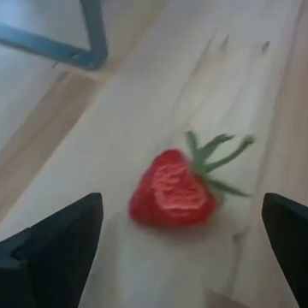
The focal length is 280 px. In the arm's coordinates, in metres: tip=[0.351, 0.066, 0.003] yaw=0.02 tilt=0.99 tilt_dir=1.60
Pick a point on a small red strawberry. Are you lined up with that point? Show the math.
Small red strawberry: pixel (174, 190)
Going straight down, the gripper lands at: (188, 205)
Error right in the image ≈ -0.006 m
Error up in the image ≈ 0.004 m
Image right, in the arm's axes = (cos(yaw), sin(yaw)) = (cos(0.02), sin(0.02)) = (1.000, 0.020)
Image up, in the arm's axes = (-sin(yaw), cos(yaw)) = (-0.020, 1.000)
Move = error right × image right + error up × image up = -0.006 × (1.000, 0.020) + 0.004 × (-0.020, 1.000) = (-0.006, 0.004) m
Target = tip + move = (0.351, 0.066) + (-0.006, 0.004) = (0.345, 0.070) m
Length of the move = √((-0.006)² + 0.004²) = 0.007 m
Lined up (within 0.02 m)? 0.007 < 0.02, so yes
